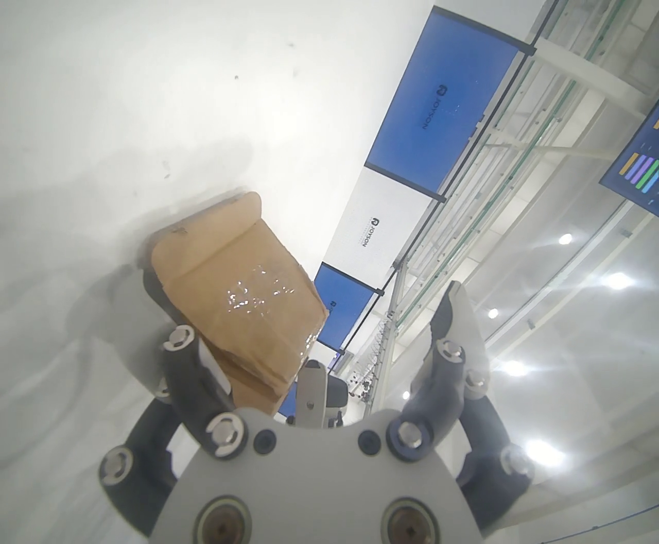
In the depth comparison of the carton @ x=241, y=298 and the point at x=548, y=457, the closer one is the carton @ x=241, y=298.
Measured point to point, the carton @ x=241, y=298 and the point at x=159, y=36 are 0.10m apart.
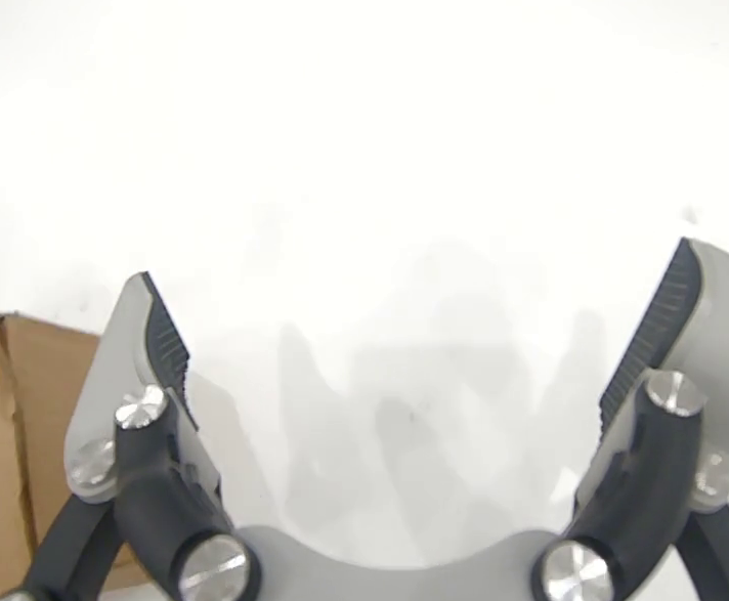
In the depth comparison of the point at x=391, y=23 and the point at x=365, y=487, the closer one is the point at x=365, y=487.
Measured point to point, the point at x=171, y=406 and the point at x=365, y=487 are 0.12m apart.
